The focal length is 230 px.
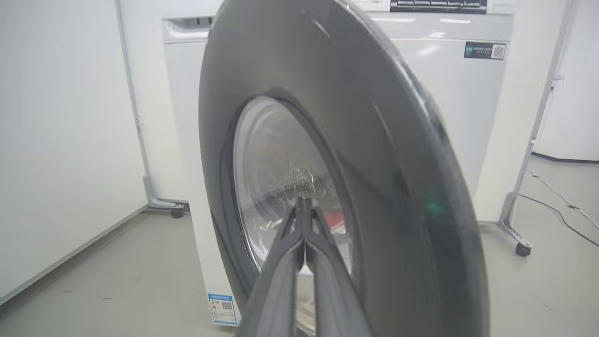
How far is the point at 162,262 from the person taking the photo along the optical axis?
72.0cm

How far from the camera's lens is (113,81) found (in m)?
0.830

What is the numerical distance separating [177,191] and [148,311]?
601mm

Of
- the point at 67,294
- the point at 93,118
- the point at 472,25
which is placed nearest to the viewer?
the point at 472,25

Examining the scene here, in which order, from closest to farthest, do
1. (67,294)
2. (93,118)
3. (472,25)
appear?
(472,25) < (67,294) < (93,118)

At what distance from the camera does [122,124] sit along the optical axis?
35.15 inches

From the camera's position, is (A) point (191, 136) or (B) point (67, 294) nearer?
(A) point (191, 136)

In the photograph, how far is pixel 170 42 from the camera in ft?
1.140

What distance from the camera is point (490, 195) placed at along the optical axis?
0.974 m

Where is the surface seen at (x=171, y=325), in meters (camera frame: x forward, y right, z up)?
(0.542, -0.315, -0.359)

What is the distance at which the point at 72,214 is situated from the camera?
29.63 inches

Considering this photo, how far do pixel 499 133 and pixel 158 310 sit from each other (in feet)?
4.284

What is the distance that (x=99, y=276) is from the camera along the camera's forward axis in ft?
2.053

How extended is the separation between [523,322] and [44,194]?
1569 millimetres

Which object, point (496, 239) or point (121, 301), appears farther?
point (496, 239)

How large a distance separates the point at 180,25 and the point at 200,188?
0.267m

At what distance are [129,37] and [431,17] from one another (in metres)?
1.045

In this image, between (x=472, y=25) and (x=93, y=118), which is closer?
(x=472, y=25)

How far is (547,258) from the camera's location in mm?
937

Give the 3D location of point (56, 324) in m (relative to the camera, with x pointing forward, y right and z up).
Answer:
(0.485, -0.562, -0.337)

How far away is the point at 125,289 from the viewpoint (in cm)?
60.6

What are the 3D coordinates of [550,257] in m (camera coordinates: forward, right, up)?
(0.944, 1.095, -0.348)

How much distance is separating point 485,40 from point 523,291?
0.938 m
